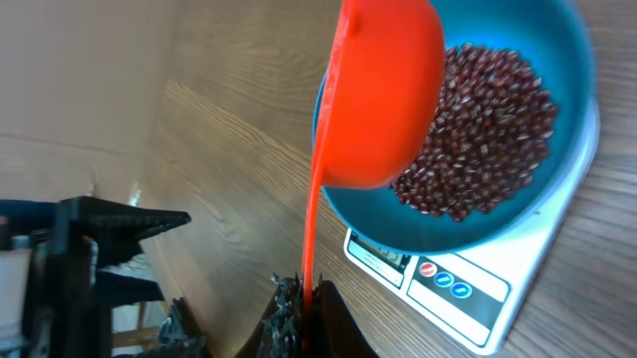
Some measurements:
> The spot at x=73, y=35 closer than 1 m to the lens?
Yes.
> Is the spot at x=282, y=205 more than 0.2 m from where the picture was taken?
Yes.
> Does the spot at x=516, y=19 fall at a range of less than 0.12 m from the camera?
No.
> the spot at x=419, y=55 vs the spot at x=580, y=282, which is further away
Use a full sentence.
Between the spot at x=419, y=55 and the spot at x=580, y=282, the more distant from the lens is the spot at x=580, y=282.
> How much distance separates the camera from the spot at x=627, y=156? Use a full sentence.
The estimated depth of the spot at x=627, y=156 from the camera is 0.196 m.
> Estimate the distance between the camera and the spot at x=239, y=323. Use a full sentence.
The estimated depth of the spot at x=239, y=323 from the camera is 0.476 m.
